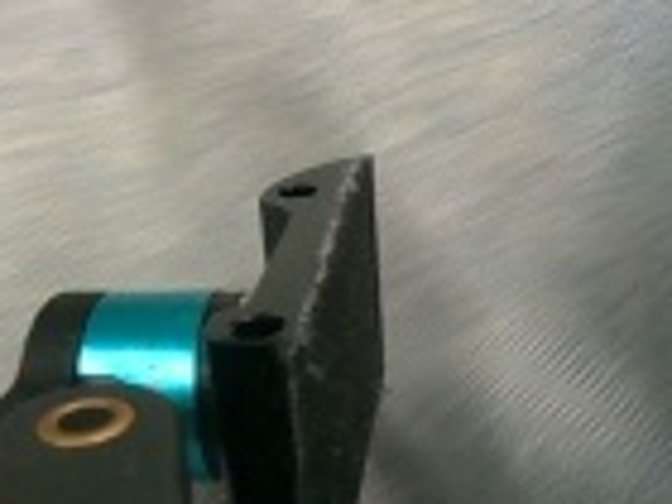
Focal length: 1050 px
the surface at (544, 26) z-depth ... 134mm.
the surface at (660, 50) camera distance ... 130mm.
depth at the surface at (60, 189) ... 133mm.
deeper of the surface at (141, 386) and the surface at (2, 223) ... The surface at (2, 223).
